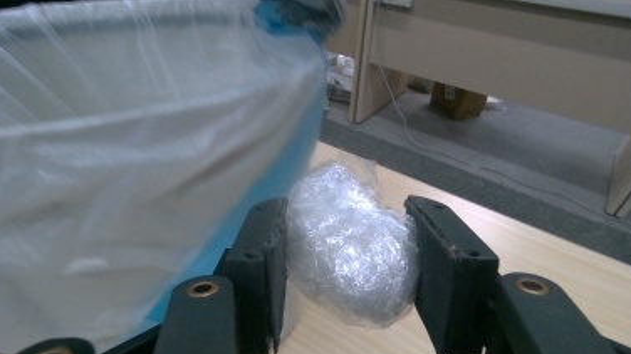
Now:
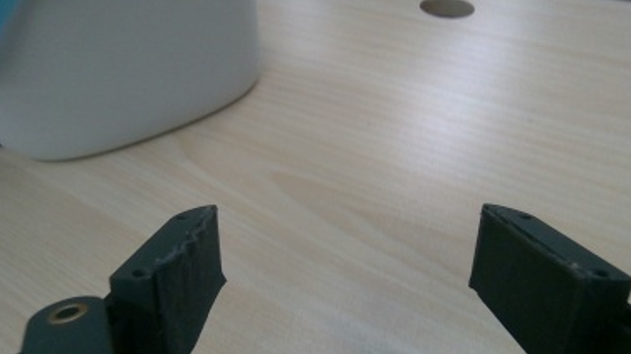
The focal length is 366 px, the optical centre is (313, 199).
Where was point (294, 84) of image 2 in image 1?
[324, 326]
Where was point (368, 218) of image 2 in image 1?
out of view
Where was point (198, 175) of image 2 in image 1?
out of view
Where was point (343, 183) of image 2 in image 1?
out of view
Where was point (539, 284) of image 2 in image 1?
on the gripper
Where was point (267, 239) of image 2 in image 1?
out of view
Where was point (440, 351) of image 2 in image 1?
out of view
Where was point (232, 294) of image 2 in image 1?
out of view
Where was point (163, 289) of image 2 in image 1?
on the gripper
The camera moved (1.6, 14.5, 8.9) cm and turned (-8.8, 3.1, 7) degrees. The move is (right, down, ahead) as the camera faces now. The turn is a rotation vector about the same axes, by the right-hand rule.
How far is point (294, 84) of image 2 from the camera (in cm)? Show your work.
In image 1: (324, 326)
Lens distortion: small
With the camera's turn undone = (324, 326) rotated by (8.8, -3.1, -7) degrees = (316, 265)
Parallax in y = 265 - 84 = 181 px
Pixels from centre = 265 - 199 = 66 px
Depth = (focal length × move down - pixels from centre × move ahead) / parallax = (366 × 14.5 - 66 × 8.9) / 181 = (5307 - 587.4) / 181 = 4719.6 / 181 = 26.1 cm
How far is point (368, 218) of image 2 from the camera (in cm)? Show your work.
In image 1: out of view, so can't triangulate
Depth ≈ 18.3 cm
